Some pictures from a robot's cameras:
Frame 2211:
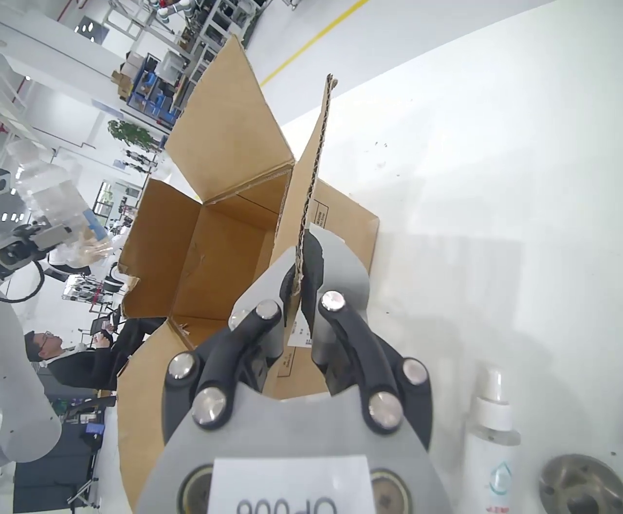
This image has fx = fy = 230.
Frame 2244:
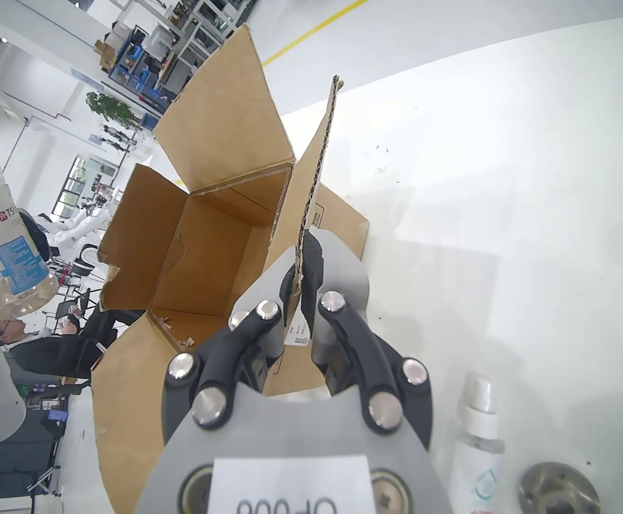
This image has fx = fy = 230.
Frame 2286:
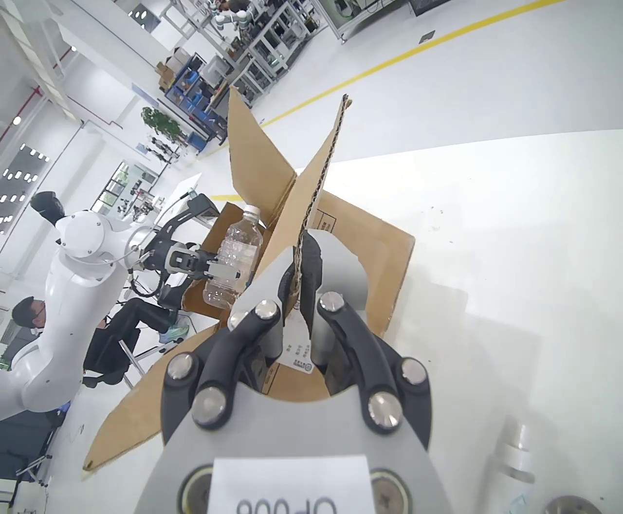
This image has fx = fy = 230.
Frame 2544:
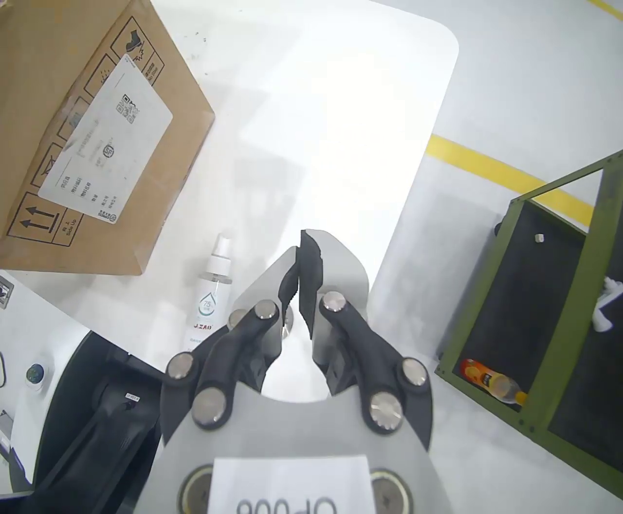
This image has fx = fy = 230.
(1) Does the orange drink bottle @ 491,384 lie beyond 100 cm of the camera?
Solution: no
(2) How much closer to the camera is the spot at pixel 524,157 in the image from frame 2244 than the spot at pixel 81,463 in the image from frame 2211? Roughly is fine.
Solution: 301 cm
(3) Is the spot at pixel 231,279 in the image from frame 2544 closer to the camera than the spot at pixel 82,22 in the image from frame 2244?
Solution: yes
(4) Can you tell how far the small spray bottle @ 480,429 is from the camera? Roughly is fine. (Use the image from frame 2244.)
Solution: ~19 cm
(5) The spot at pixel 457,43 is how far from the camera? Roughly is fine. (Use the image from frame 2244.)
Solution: ~102 cm
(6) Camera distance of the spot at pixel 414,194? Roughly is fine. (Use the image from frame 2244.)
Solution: ~31 cm
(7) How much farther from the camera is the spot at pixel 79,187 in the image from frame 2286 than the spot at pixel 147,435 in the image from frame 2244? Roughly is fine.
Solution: 498 cm
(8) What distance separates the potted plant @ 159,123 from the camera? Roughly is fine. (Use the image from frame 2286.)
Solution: ~535 cm
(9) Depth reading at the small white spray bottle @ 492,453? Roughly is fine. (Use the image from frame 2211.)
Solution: ~16 cm
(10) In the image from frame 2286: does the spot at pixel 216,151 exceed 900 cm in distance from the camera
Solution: no
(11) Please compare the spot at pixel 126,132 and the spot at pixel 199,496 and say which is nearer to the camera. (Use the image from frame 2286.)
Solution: the spot at pixel 199,496
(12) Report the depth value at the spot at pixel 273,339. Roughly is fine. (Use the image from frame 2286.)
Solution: ~8 cm
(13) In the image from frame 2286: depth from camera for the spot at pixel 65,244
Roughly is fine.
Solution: ~33 cm
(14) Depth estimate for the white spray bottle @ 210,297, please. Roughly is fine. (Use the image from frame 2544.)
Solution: ~25 cm
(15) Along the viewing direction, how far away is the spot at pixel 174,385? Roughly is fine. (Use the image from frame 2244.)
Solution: ~6 cm
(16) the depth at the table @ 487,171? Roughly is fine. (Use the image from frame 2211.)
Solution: ~24 cm
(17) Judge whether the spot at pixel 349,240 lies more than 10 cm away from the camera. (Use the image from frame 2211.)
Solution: yes
